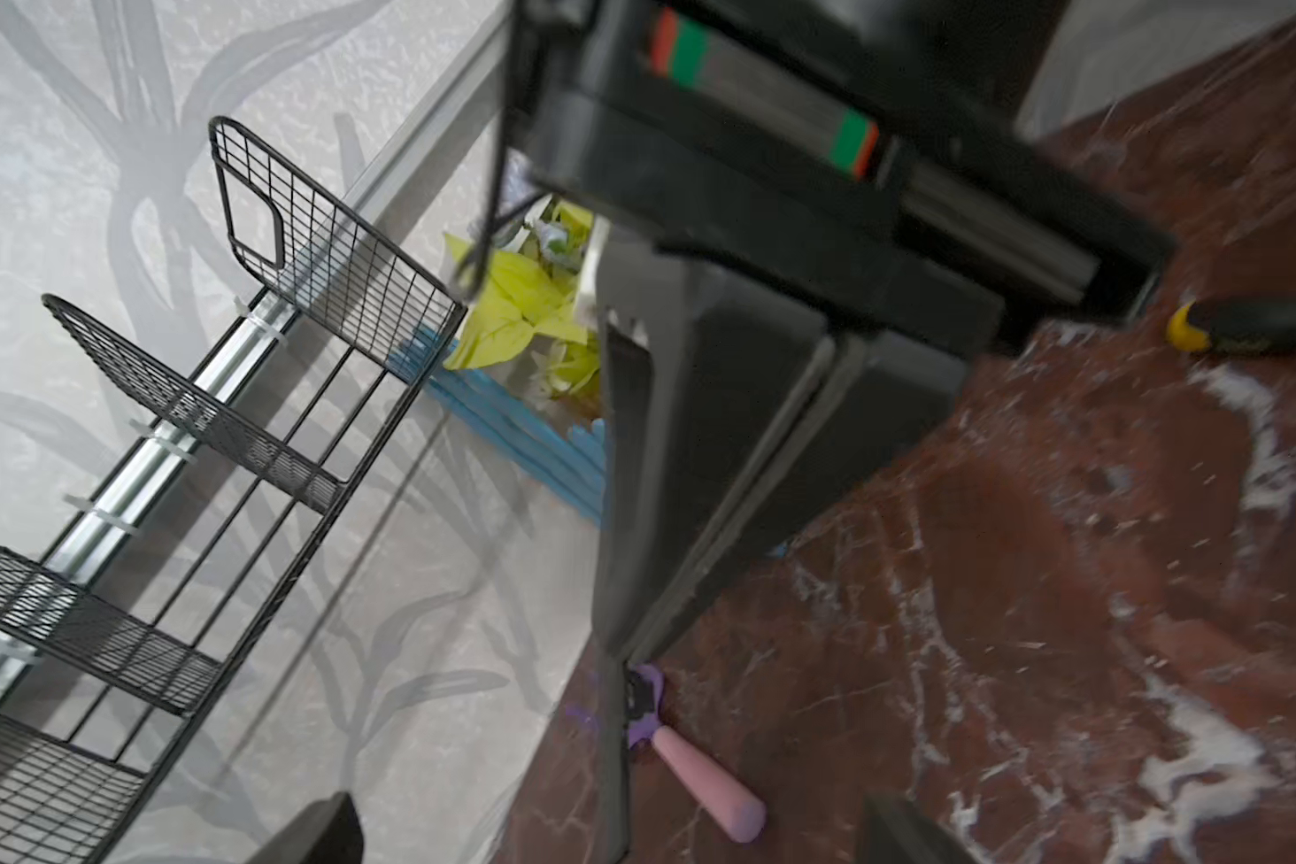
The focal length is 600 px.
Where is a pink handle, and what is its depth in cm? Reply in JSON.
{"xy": [723, 796], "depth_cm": 36.0}
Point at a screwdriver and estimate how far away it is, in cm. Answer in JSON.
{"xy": [1230, 324], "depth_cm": 29.3}
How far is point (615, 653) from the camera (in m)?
0.123
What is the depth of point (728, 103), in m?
0.071
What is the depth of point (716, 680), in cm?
44.4
